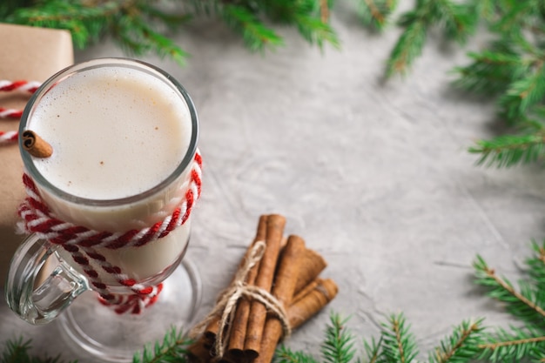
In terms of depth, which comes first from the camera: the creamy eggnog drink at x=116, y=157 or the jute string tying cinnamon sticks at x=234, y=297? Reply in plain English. The creamy eggnog drink sits closer.
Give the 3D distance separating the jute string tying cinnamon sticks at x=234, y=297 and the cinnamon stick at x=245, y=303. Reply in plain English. I'd say 8 millimetres.
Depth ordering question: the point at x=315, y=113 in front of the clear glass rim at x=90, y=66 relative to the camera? No
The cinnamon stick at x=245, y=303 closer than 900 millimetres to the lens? Yes
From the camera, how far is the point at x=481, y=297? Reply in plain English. Roughly 547 millimetres from the viewpoint.
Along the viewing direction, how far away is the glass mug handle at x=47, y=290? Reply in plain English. Approximately 463 millimetres.
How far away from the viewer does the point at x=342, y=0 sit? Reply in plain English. Depth: 641 millimetres.
